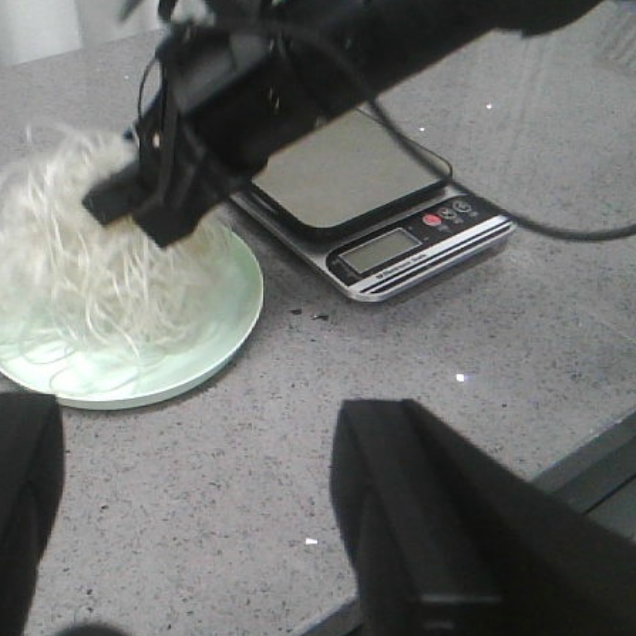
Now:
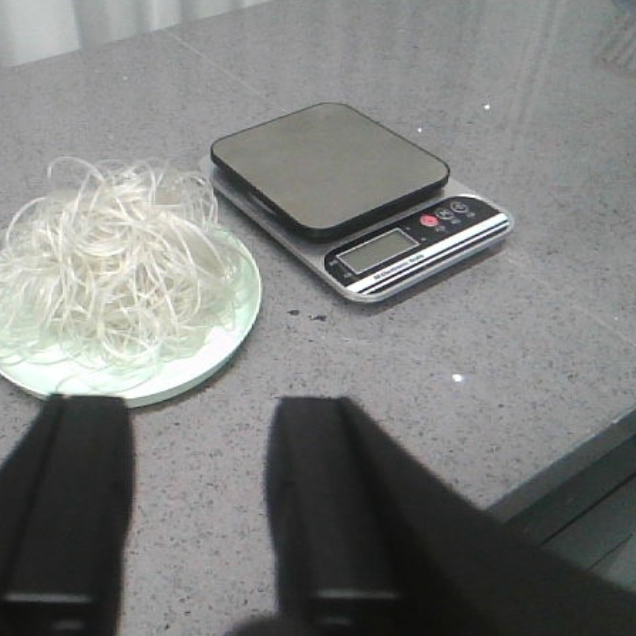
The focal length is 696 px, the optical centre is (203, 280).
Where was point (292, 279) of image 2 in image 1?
[294, 278]
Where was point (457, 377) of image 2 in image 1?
[460, 377]
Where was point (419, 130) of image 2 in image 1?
[421, 129]
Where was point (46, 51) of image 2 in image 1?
[47, 50]
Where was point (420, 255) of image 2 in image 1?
[422, 254]
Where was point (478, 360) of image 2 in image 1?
[481, 360]
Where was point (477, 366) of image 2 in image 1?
[480, 365]
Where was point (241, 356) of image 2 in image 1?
[243, 355]
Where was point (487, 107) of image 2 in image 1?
[489, 106]
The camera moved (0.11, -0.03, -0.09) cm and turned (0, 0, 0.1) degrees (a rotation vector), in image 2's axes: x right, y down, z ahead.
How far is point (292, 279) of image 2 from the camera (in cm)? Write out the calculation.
Match in image 1: (294, 278)
Lens distortion: small
With the camera's turn undone = (294, 278) rotated by (0, 0, -0.1) degrees = (294, 278)
Disparity in x = 294 - 292 = 2 px, too small to triangulate
Depth by eye: about 47.4 cm
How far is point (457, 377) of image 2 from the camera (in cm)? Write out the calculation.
Match in image 1: (460, 377)
Lens distortion: small
With the camera's turn undone = (460, 377) rotated by (0, 0, -0.1) degrees = (460, 377)
Disparity in x = 460 - 457 = 3 px, too small to triangulate
Depth by eye: about 40.4 cm
